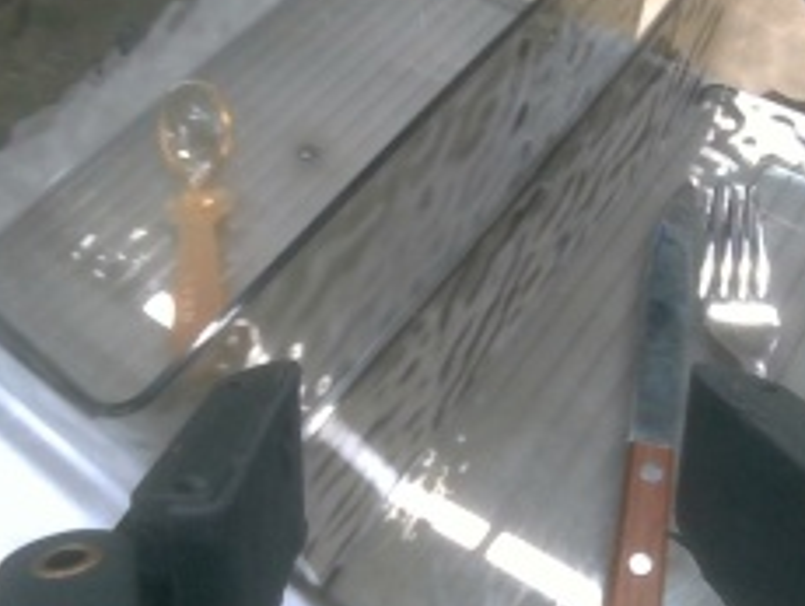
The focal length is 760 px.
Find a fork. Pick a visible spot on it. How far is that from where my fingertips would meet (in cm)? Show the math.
Where the fingertips would meet: pixel (482, 408), depth ≈ 11.2 cm
Fork: pixel (740, 313), depth ≈ 25.5 cm
Ahead = object depth - fingertip depth = 25.5 - 11.2 = 14.3 cm
Right of the fingertips ≈ 9.8 cm
Down from the fingertips ≈ -2.4 cm
Straight-line distance = √(ahead² + right² + down²) = √(14.3² + 9.8² + (-2.4)²) = 17.5 cm
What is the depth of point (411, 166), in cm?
21.1
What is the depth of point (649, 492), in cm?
22.4
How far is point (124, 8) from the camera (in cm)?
29.1
